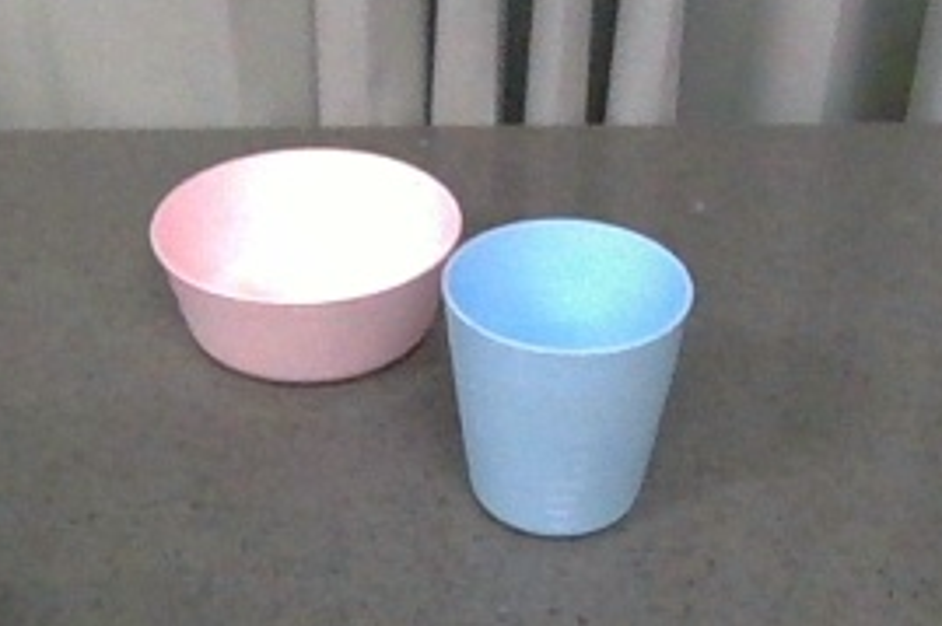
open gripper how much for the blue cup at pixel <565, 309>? About 0.065 m.
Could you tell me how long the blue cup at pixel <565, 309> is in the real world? About 0.103 m.
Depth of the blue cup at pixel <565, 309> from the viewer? About 0.471 m.
